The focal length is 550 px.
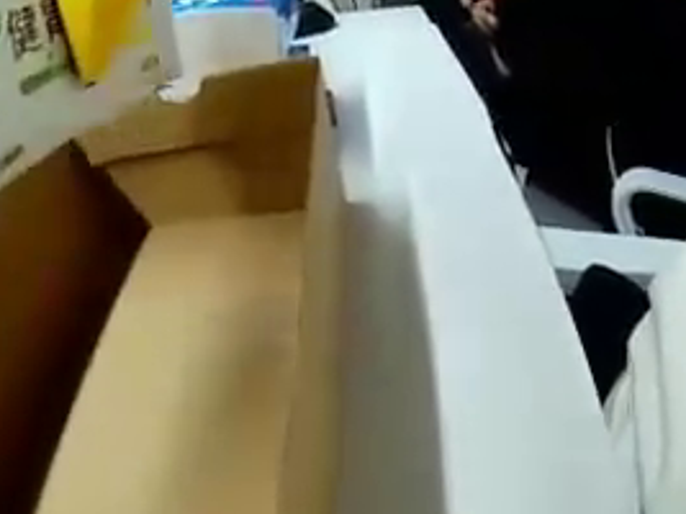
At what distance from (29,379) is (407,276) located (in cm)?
19.0

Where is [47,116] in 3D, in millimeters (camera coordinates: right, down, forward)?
(-95, -50, 156)

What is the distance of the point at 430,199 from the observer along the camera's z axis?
1.054 feet

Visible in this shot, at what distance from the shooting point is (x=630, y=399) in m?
0.247

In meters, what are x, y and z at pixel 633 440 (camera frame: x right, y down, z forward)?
(0.142, 0.081, 0.223)

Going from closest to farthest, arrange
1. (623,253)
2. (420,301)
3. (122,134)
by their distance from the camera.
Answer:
(420,301), (122,134), (623,253)

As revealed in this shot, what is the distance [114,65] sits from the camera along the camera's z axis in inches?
7.06

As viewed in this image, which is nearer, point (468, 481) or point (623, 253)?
point (468, 481)

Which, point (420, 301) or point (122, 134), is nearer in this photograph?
point (420, 301)

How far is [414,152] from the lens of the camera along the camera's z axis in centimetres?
36.7

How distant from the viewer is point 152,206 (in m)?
0.321

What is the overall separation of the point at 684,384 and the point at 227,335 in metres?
0.214

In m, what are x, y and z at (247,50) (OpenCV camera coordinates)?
(-0.052, -0.123, 0.298)

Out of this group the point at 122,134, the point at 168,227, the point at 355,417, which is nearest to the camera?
the point at 355,417

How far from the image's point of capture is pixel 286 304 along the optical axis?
0.851 ft

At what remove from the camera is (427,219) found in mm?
305

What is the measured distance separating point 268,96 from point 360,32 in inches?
16.08

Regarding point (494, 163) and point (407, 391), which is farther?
point (494, 163)

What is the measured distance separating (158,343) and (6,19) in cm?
16.7

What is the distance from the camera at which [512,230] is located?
0.953 ft

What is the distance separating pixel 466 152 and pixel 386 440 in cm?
22.6

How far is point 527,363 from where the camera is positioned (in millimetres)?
218

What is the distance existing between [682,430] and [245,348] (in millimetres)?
199
